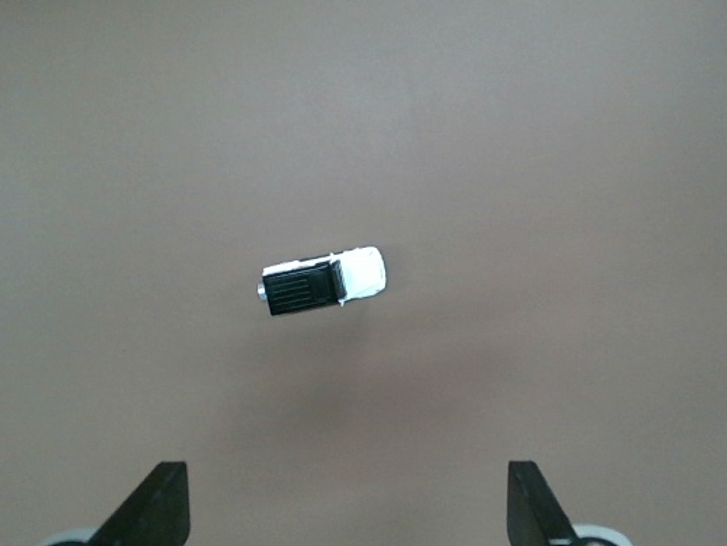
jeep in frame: Y
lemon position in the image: Lemon not visible
